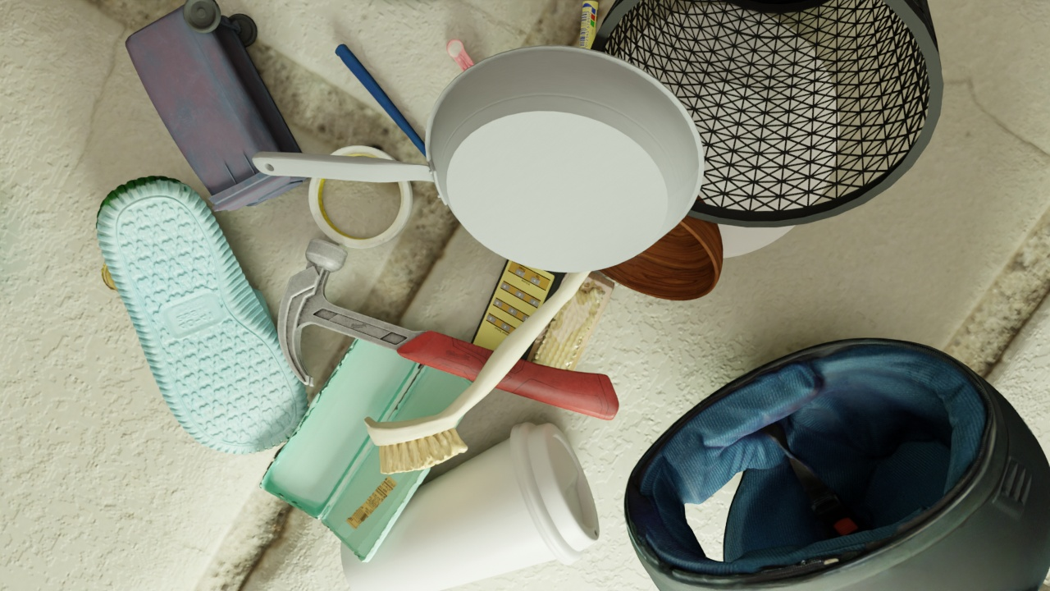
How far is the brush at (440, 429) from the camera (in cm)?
62.9
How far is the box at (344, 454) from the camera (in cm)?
69.8
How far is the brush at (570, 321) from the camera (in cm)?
70.7
